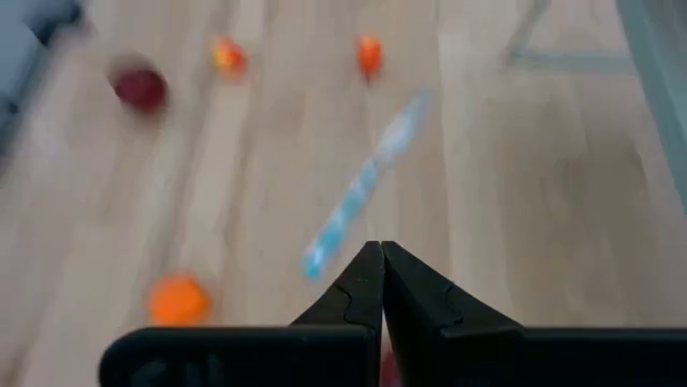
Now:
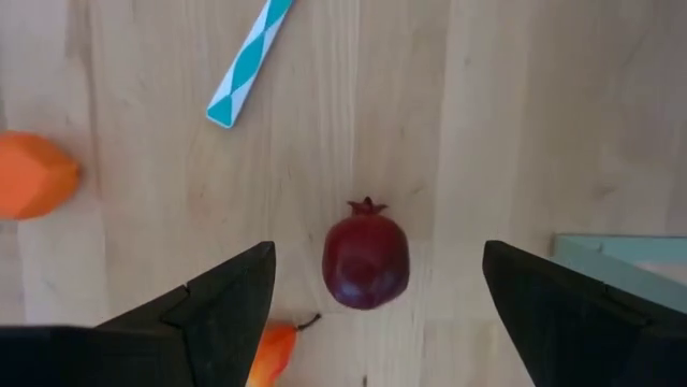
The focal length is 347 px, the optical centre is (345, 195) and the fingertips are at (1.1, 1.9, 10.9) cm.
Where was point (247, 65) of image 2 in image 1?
[324, 238]
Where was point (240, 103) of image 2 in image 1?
[319, 260]
